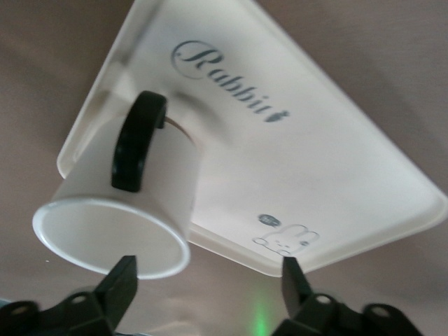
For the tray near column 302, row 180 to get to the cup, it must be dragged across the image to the left.
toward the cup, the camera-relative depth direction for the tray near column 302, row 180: closer
